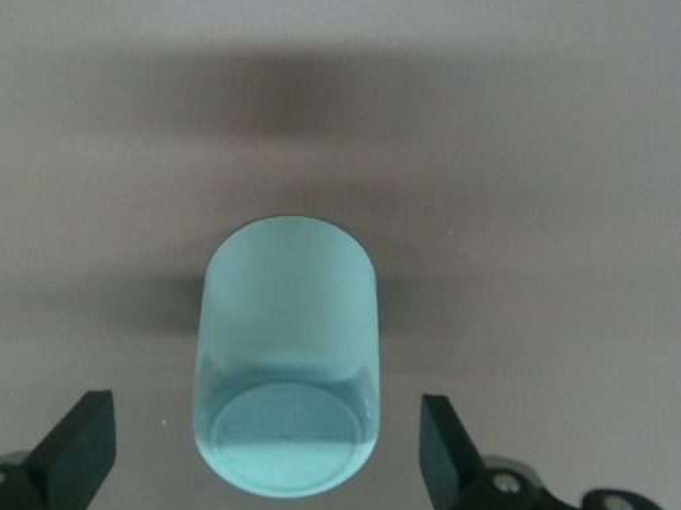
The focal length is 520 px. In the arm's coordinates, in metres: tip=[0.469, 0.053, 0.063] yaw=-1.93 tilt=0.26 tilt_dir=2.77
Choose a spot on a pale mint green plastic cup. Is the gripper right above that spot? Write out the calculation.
Pale mint green plastic cup: pixel (286, 357)
Going straight down, the gripper lands at: (272, 407)
Gap right in the image ~ 0.004 m
Gap up in the image ~ 0.025 m
Image right, in the arm's axes = (cos(yaw), sin(yaw)) = (cos(-1.93), sin(-1.93)) = (-0.352, -0.936)
Image up, in the arm's axes = (-sin(yaw), cos(yaw)) = (0.936, -0.352)
Move = gap right * image right + gap up * image up = 0.004 * (-0.352, -0.936) + 0.025 * (0.936, -0.352) = (0.022, -0.013) m
Goal = tip + move = (0.469, 0.053) + (0.022, -0.013) = (0.491, 0.040) m
Length of the move = sqrt(0.022**2 + (-0.013)**2) = 0.026 m
Lined up (within 0.02 m)? 0.026 >= 0.02, so no
